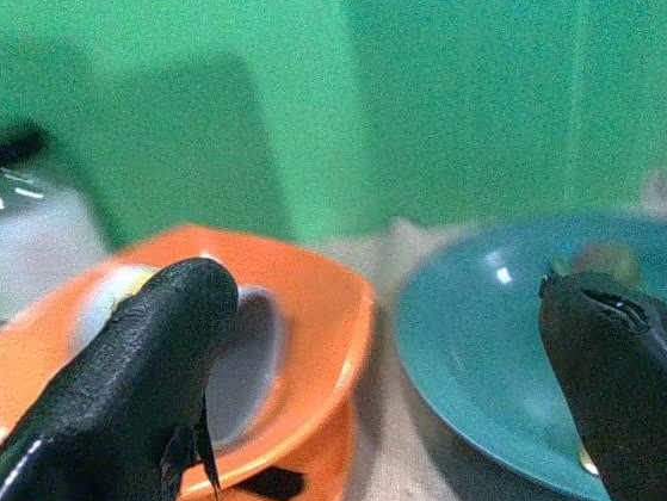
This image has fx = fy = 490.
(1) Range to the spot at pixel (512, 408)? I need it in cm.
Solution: 24cm
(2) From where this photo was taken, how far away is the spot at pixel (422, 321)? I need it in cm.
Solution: 28cm
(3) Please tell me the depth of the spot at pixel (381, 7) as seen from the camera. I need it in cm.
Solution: 34cm
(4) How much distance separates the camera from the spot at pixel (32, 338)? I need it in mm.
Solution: 254mm
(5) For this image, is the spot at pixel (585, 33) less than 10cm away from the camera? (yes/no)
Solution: no
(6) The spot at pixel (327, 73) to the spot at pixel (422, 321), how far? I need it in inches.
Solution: 8in
